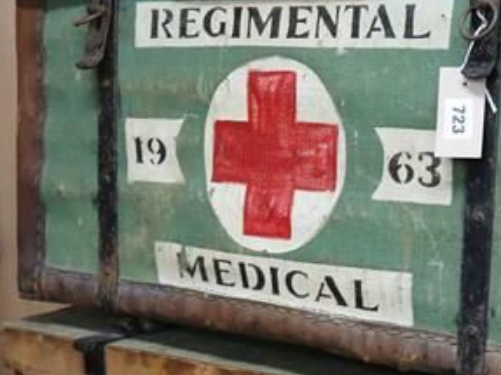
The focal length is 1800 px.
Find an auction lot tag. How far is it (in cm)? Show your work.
Pixel: (459, 115)
Edges: (459, 68), (459, 157)
Apparent span = 157 − 68 = 89 px
True span ≈ 8.0 cm
Depth = focal length × true span ÷ apparent span = 1800 × 8.0 ÷ 89 = 161.8 cm
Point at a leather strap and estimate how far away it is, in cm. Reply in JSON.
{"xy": [109, 100], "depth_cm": 187.4}
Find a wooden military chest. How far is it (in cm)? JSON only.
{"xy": [350, 175], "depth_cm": 171.1}
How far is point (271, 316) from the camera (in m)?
1.789
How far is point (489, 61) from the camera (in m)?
1.589
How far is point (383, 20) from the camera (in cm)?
166.2
